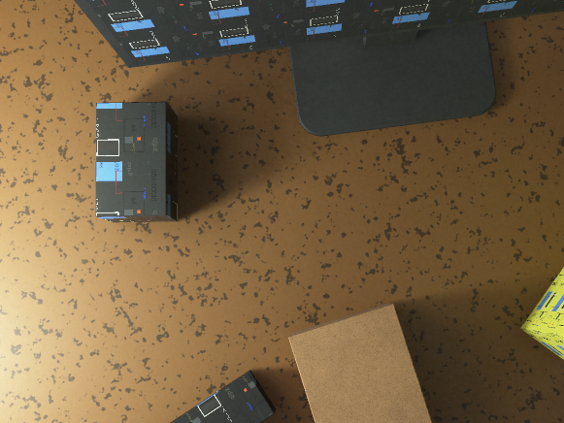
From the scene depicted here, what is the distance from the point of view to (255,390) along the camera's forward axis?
90.6cm

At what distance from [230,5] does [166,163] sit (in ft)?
0.687

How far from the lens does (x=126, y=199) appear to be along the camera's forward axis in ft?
2.909

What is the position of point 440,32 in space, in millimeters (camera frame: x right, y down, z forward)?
(174, -197, 960)

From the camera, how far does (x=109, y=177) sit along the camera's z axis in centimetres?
88.9

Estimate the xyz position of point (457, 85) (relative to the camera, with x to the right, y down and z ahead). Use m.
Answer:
(0.193, -0.138, 0.954)

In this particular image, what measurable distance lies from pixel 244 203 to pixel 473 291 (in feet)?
0.876

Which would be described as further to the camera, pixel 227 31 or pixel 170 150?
pixel 170 150

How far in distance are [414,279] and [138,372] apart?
0.314 metres

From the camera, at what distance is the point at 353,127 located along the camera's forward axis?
954mm

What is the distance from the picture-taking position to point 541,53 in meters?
0.965

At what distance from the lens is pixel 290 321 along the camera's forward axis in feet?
3.107

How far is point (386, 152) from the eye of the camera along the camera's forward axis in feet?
3.151

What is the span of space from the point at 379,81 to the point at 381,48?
3.7 cm

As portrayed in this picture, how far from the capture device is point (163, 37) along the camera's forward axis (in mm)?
803

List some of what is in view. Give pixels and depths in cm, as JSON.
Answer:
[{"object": "box", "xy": [136, 162], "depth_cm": 89.0}, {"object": "monitor", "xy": [346, 8], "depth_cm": 78.4}]
